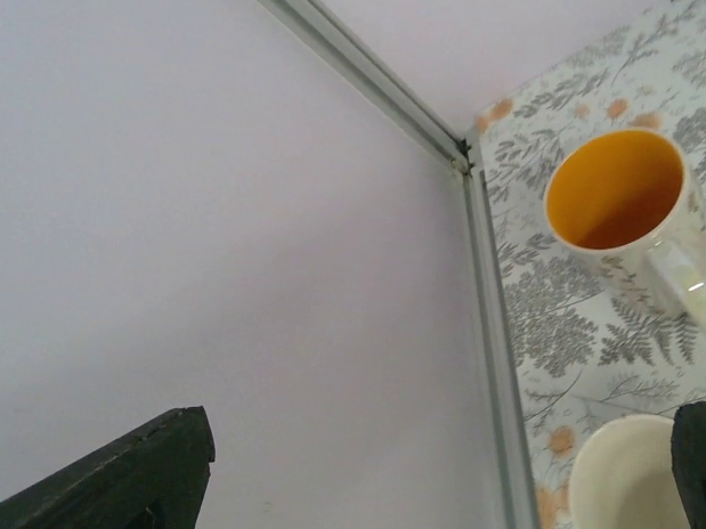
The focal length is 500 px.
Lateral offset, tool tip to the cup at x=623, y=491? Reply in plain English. Relative to the jaws, the side-to-side position of the cup at x=623, y=491 is 11.2 centimeters right.
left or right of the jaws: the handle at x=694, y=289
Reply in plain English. Measured against the claw, the handle at x=694, y=289 lies right.
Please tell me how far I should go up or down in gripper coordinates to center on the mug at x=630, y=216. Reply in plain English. The TCP, moving up or down in the gripper's own frame to center on the mug at x=630, y=216, needs to go 6.0 centimeters down.
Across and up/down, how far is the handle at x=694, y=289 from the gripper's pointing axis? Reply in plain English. The in-plane displacement from the gripper axis to the handle at x=694, y=289 amounts to 13.8 centimeters right and 5.6 centimeters down.
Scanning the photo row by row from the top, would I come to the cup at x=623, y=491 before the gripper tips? No.
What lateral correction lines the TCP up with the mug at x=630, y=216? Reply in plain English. The left-right offset of the mug at x=630, y=216 with respect to the end effector is 14.7 centimeters right.
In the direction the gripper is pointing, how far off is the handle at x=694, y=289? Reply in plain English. The fingertips would draw level with the handle at x=694, y=289 after a forward move of 16.0 centimeters.
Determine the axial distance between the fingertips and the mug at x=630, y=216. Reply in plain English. Only counting the approach direction, the mug at x=630, y=216 is forward of the fingertip plane by 28.0 centimeters.
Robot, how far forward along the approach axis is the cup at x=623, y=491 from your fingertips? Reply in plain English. Along the gripper's pointing direction, the cup at x=623, y=491 lies ahead of the fingertips by 13.5 centimeters.
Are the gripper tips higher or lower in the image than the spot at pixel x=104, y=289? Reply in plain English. In the image, the gripper tips appear lower than the spot at pixel x=104, y=289.
